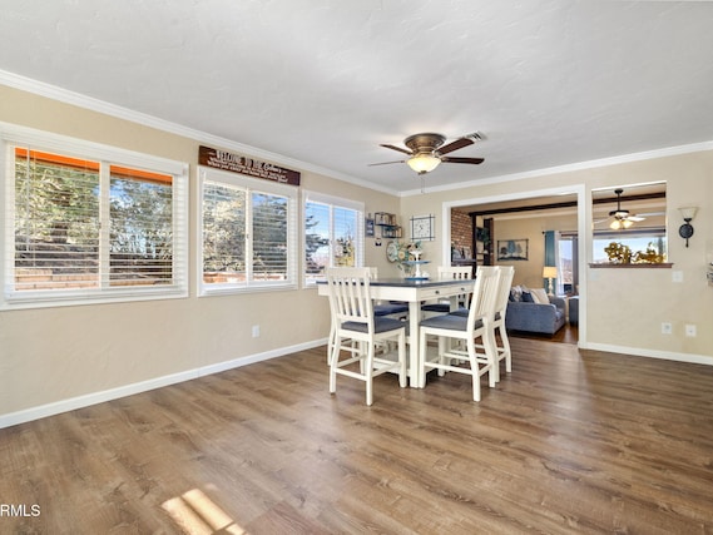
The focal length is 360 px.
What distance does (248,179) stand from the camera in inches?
152

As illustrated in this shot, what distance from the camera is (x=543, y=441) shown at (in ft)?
7.03

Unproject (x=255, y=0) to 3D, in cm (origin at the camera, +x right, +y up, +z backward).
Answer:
(-50, 131, -174)

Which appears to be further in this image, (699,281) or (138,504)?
(699,281)

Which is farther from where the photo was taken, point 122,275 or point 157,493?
point 122,275

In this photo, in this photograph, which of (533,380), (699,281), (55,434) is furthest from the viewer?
(699,281)

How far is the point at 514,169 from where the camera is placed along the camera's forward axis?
15.8 ft

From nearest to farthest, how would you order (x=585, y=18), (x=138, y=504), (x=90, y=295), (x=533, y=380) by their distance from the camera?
(x=138, y=504), (x=585, y=18), (x=90, y=295), (x=533, y=380)

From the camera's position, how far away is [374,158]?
4.29 meters

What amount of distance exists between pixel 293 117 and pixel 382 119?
2.57 ft

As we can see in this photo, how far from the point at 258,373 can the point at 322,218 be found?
2.23 metres

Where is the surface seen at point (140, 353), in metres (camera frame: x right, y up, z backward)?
(-1.84, -0.74, -3.01)

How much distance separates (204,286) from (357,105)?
2200mm

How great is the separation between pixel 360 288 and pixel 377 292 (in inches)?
9.8

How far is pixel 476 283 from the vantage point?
2.88 m

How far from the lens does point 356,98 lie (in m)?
2.77

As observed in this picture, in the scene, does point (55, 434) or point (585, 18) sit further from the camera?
point (55, 434)

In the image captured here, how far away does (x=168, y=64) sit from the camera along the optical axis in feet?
7.52

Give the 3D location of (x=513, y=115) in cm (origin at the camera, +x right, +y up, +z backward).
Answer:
(135, 131, -310)

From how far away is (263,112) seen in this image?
301cm

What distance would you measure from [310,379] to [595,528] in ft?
7.69

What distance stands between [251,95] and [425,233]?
383 cm

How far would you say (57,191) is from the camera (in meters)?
2.60
